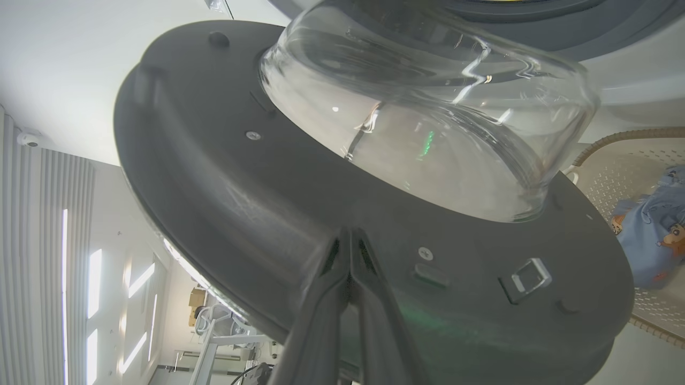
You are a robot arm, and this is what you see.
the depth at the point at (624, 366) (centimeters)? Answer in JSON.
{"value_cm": 40}

